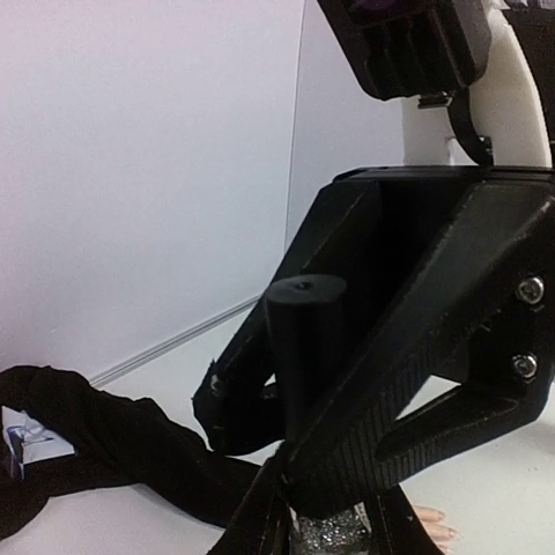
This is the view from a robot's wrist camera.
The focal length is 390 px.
How long is the cap at pixel [304, 335] physically? I need it in mm. Digits only.
Answer:
28
distance the bottle at pixel [333, 538] and the cap at pixel [304, 335]
I need it in mm. Digits only.
Answer:
43
What's the minimum gripper opening that fits around the cap at pixel [304, 335]? I need it in mm. Digits only.
Answer:
12
